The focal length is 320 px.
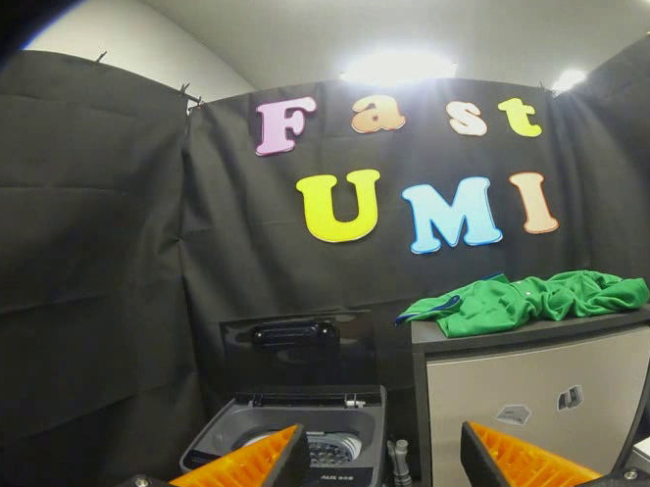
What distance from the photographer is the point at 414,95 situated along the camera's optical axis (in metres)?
1.278

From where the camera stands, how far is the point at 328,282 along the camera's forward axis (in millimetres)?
1158

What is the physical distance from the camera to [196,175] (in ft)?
3.811

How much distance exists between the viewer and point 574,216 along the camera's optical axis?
1.027 meters

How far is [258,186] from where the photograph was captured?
1.215 metres

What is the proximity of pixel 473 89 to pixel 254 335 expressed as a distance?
4.811ft

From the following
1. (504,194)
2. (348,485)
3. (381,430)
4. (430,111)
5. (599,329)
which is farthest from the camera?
(430,111)

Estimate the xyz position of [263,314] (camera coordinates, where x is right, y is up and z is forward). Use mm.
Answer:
(-226, -278, 1108)

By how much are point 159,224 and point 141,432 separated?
771mm

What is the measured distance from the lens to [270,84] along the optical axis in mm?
2409

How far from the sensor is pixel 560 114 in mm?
1124

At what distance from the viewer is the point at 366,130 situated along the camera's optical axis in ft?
4.159

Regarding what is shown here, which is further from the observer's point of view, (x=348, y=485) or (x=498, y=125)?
(x=498, y=125)

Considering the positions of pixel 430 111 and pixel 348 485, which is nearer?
pixel 348 485

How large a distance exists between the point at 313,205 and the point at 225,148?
46.1 cm

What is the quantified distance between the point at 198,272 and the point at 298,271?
1.205ft

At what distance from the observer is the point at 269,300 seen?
3.698 feet

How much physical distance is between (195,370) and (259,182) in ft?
2.679

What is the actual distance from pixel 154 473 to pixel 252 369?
592 millimetres

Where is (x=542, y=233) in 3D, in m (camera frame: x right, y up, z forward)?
(0.828, 0.077, 1.042)

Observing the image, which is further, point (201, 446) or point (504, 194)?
point (504, 194)

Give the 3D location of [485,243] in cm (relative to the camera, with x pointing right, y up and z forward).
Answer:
(58.8, 1.6, 108.6)

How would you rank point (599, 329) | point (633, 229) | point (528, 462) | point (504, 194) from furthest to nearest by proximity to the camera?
1. point (504, 194)
2. point (633, 229)
3. point (599, 329)
4. point (528, 462)
